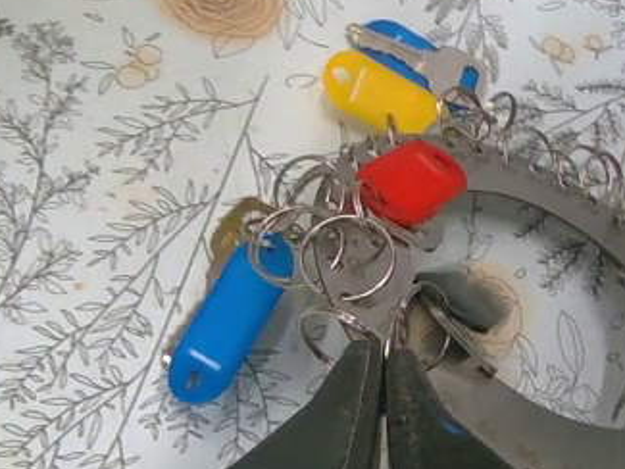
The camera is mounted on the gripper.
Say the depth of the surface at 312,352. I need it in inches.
That's 8.5 in.
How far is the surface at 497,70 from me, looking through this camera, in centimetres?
That's 28.0 cm.
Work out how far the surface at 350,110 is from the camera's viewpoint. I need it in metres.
The camera is 0.247 m from the surface at 350,110.
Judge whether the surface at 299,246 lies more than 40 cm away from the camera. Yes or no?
no
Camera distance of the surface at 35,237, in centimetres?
I'd say 21.8 cm.
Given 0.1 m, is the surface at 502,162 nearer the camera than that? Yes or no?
no
